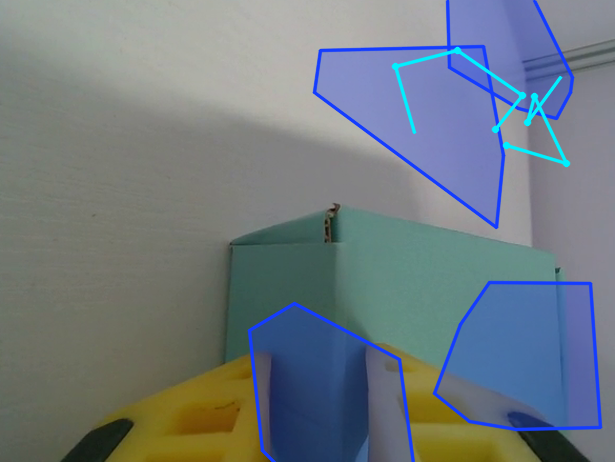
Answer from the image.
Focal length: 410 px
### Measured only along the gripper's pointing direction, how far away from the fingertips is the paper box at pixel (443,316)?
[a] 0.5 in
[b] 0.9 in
b

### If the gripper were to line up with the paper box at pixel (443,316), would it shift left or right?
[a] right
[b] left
a

